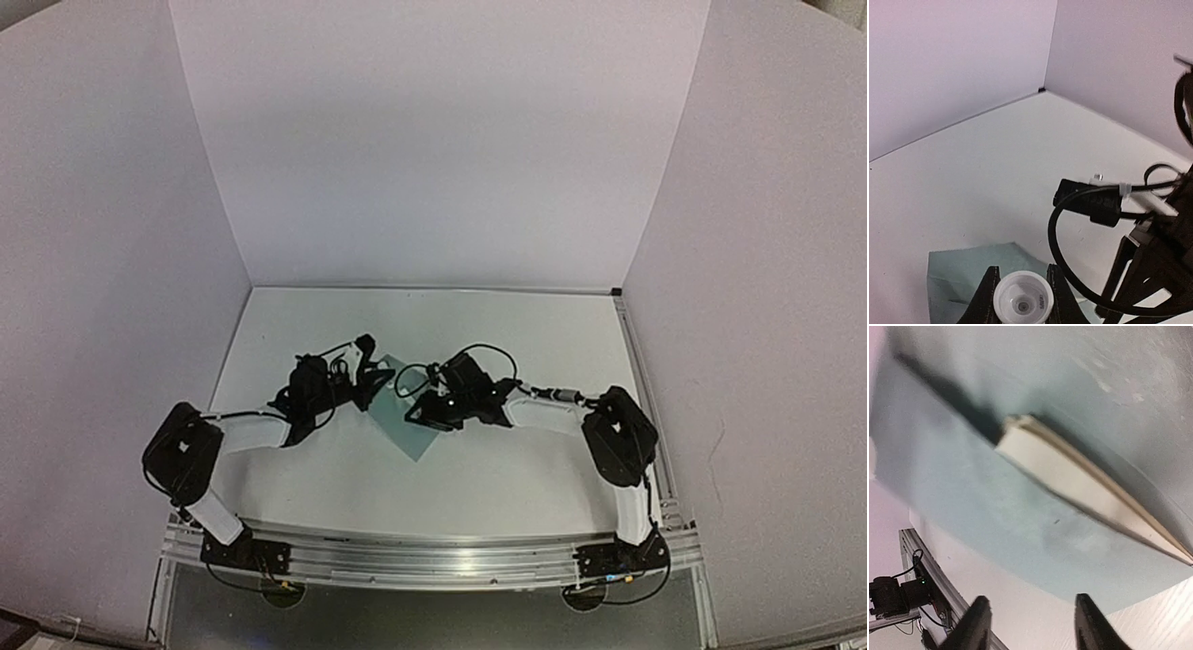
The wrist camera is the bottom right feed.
- From the fingertips, how would one move along the gripper's axes to arrive at the folded tan letter @ (x=1086, y=484), in centimetres?
- 3.7 cm right / 2.1 cm up / 8.1 cm forward
